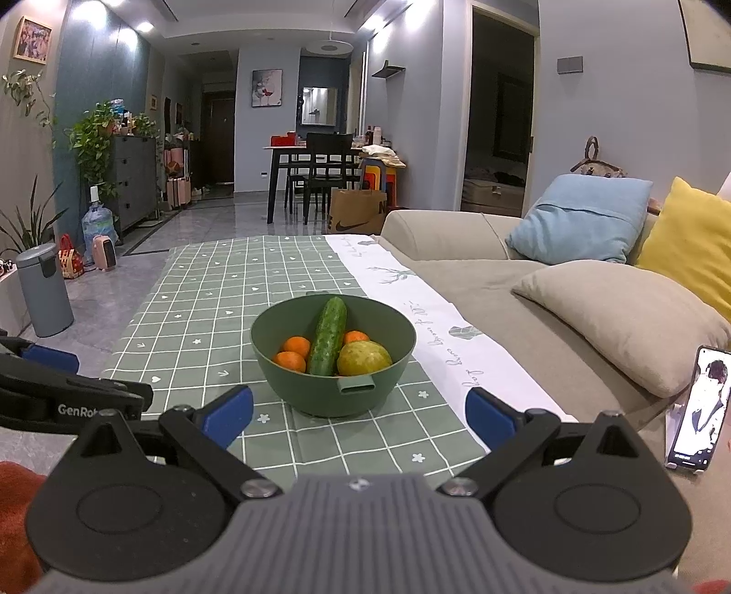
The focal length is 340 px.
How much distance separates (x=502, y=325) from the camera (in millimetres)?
596

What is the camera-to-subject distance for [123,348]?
44.8 cm

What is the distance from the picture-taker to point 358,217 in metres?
2.671

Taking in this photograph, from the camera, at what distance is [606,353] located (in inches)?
18.15

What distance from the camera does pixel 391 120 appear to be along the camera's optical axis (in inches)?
122.39

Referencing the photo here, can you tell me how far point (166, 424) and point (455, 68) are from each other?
280.8 cm

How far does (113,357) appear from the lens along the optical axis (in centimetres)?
42.6

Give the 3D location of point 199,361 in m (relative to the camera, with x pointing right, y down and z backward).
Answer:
(-0.230, 0.076, -0.448)

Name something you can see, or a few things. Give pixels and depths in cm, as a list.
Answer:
- yellow-green fruit [364, 359]: 38.9 cm
- cucumber [328, 336]: 43.0 cm
- green bowl [293, 389]: 33.4 cm

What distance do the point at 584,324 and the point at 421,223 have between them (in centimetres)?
66.3

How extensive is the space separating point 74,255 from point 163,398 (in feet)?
7.320

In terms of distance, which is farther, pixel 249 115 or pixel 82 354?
pixel 249 115

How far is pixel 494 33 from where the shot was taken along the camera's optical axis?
7.945ft

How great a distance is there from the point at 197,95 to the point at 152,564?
21.256ft

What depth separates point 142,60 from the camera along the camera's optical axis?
104.91 inches

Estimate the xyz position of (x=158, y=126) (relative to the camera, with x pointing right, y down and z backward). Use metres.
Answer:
(-2.885, -2.586, -3.740)
